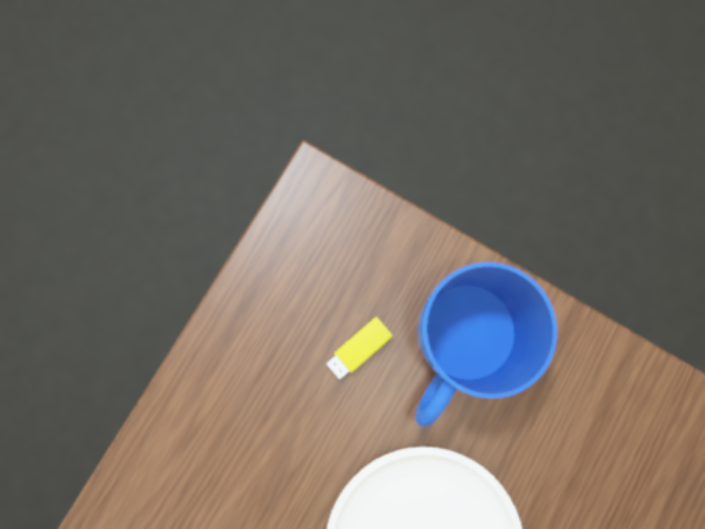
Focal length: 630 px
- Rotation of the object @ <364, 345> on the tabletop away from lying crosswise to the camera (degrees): 41
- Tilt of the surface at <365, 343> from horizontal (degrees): 0
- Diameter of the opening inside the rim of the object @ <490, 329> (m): 0.08
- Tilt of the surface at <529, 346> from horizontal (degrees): 85
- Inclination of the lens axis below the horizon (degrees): 82
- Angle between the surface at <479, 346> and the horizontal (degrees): 0
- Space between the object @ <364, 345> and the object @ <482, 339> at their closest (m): 0.02
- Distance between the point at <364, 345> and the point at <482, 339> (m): 0.09
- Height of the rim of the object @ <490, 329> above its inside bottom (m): 0.07
